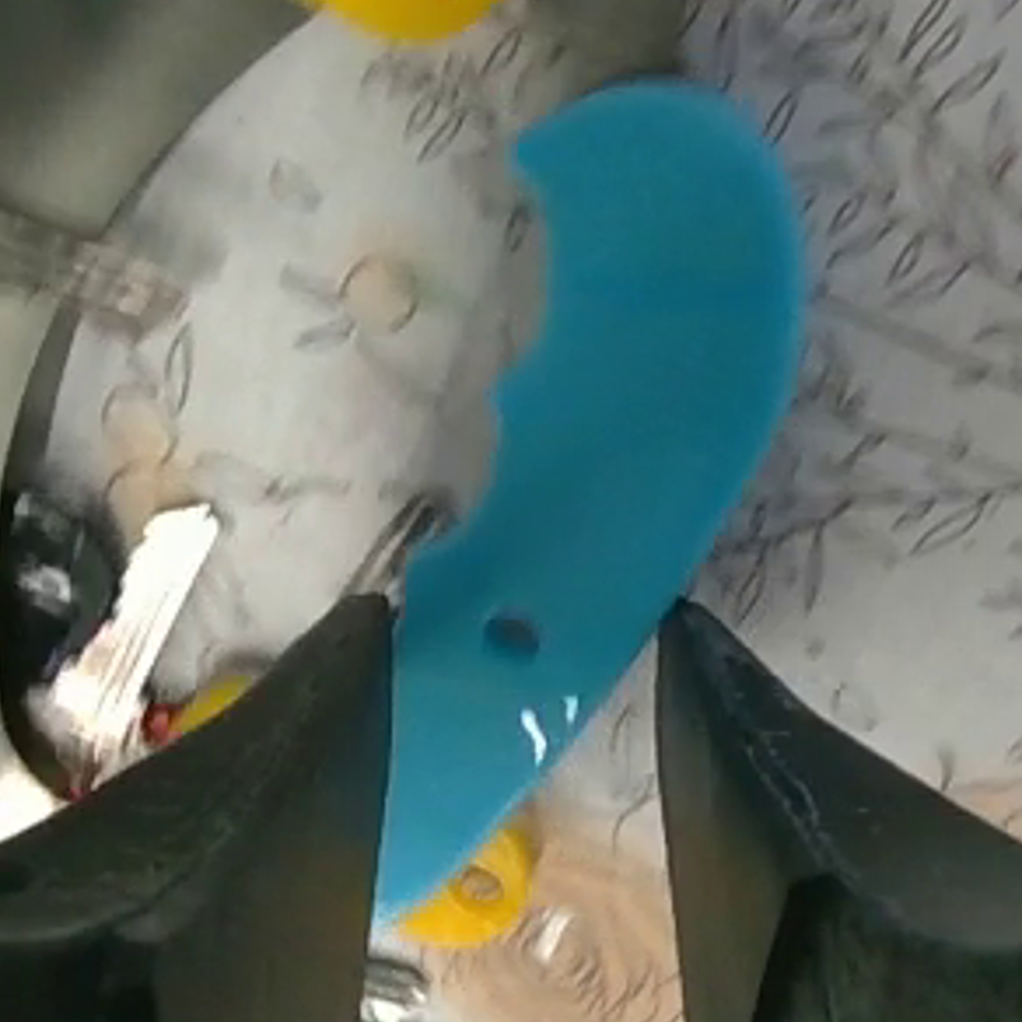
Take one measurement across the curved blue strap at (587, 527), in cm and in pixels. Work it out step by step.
Actual size ≈ 7.7 cm
Opposite edges: (519, 798), (699, 89)
Apparent size = sqrt((699 - 519)^2 + (798 - 89)^2) = 731 px
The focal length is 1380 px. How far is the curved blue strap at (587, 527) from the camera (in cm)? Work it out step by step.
Depth = focal length * actual size / apparent size = 1380 * 7.7 / 731 = 14.5 cm
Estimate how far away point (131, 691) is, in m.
0.175
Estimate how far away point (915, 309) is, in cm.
13.4
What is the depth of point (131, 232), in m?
0.154
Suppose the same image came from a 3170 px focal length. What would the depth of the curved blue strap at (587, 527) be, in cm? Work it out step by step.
Depth = focal length * actual size / apparent size = 3170 * 7.7 / 731 = 33.4 cm
